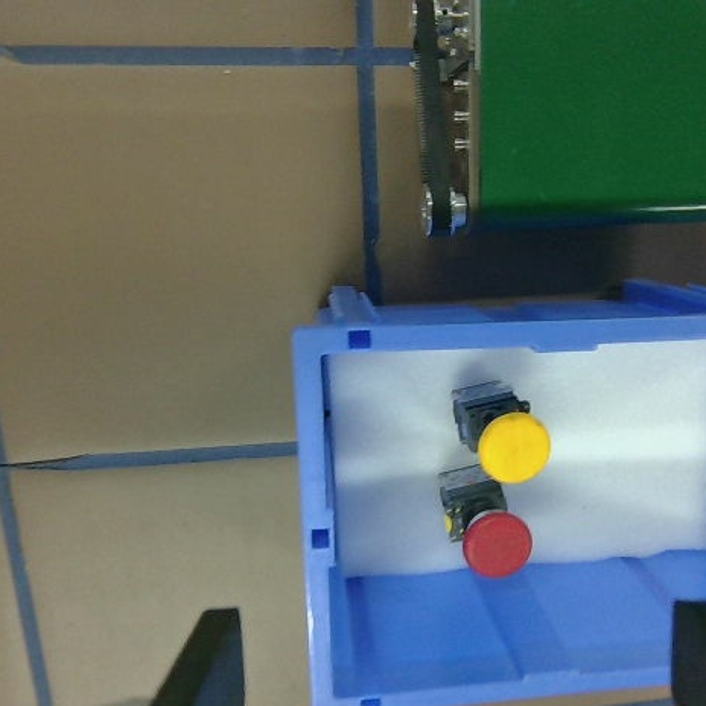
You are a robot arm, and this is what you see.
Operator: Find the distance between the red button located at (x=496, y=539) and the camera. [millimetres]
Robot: 409 mm
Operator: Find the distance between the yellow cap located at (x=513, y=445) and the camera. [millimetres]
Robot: 382 mm
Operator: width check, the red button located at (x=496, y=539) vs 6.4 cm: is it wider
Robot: no
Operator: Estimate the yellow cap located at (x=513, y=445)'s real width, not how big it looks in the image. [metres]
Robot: 0.039 m
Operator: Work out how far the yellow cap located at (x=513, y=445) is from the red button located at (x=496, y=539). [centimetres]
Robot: 6.4 cm
